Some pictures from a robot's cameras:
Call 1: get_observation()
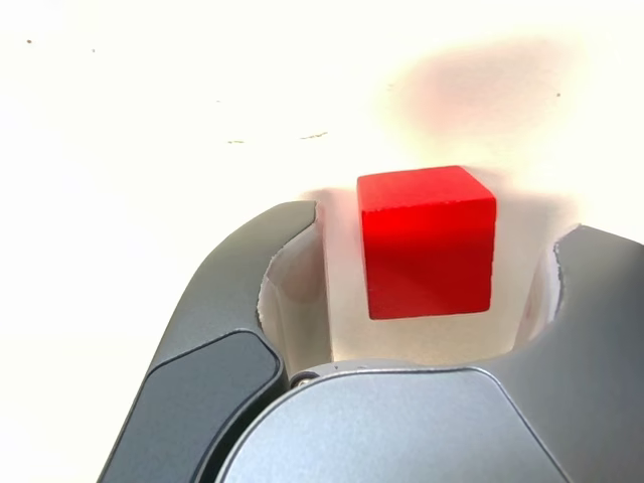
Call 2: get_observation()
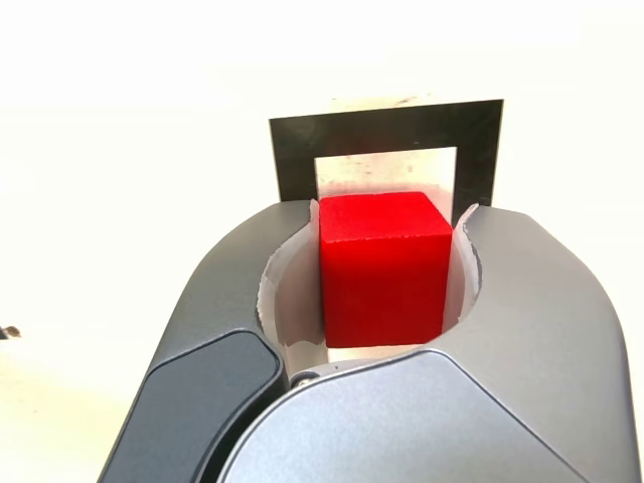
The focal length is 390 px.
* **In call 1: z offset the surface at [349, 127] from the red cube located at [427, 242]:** 2.4cm
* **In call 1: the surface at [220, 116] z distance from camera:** 14.5cm
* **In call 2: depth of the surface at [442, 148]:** 17.1cm
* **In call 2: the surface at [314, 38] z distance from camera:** 15.2cm
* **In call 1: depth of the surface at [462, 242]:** 12.0cm
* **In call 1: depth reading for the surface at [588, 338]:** 6.4cm
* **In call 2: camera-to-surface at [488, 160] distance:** 17.3cm
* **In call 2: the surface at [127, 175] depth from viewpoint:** 17.8cm
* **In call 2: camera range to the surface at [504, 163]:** 17.3cm
